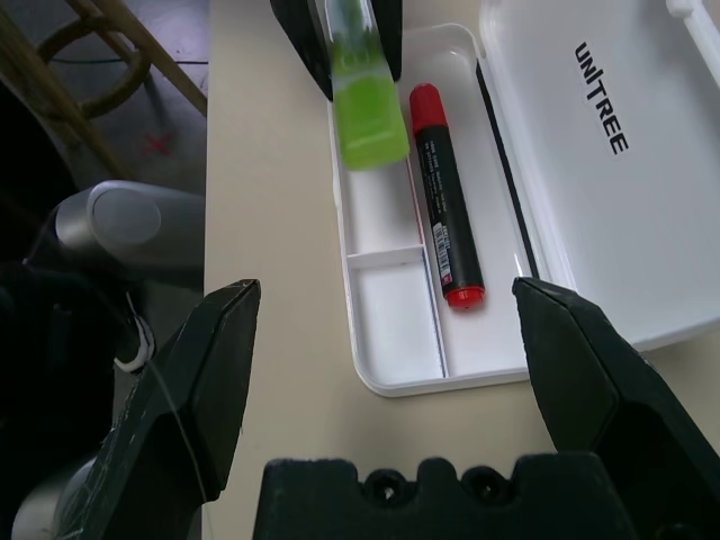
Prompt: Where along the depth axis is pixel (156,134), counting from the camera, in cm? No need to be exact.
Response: 125

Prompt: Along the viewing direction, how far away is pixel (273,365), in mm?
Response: 205

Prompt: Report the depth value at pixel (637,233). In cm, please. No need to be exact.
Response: 15

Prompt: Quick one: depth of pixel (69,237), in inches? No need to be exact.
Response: 15

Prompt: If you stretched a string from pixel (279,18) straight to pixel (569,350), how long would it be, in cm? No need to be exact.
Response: 17

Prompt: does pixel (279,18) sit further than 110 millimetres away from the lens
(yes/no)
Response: Yes

